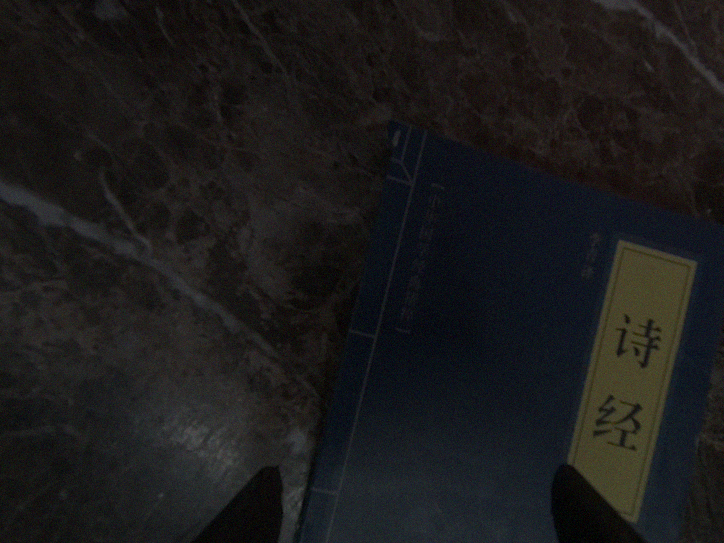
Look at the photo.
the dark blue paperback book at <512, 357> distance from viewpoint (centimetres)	12.2
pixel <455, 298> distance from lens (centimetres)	12.2
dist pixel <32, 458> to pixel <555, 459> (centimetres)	16.6
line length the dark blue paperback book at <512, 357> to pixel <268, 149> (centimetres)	10.6
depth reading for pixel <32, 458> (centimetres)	12.3
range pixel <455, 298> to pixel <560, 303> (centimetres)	3.9
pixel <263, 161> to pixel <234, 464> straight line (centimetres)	9.4
